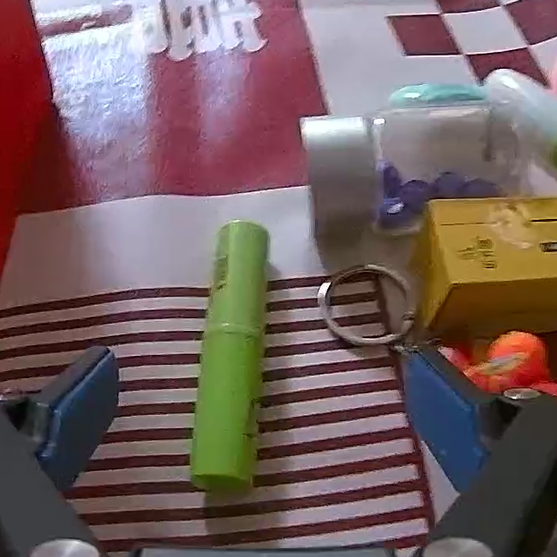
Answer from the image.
If the image is revealed gradually from the bottom up, which of the orange toy or the silver cap at 338,175 appears first?
the orange toy

Which direction, left or right as seen in the image, should the silver cap at 338,175 be nudged to get it closer to the orange toy?
right

If the robot exchanged the positions of the orange toy and the lime green tube, would the lime green tube appear on the left or right of the orange toy?
right

From the viewpoint of someone facing the lens, which side is the silver cap at 338,175 on when compared to the lime green tube, left or right?
left

